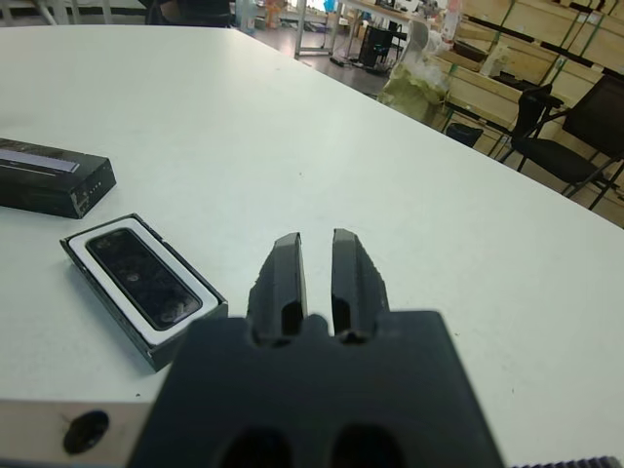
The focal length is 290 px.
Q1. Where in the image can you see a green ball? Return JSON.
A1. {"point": null}

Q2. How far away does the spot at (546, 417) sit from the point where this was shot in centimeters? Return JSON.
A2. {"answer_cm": 19.2}

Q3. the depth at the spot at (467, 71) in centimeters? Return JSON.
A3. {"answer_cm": 217.5}

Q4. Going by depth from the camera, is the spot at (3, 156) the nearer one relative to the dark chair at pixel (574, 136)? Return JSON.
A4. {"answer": true}

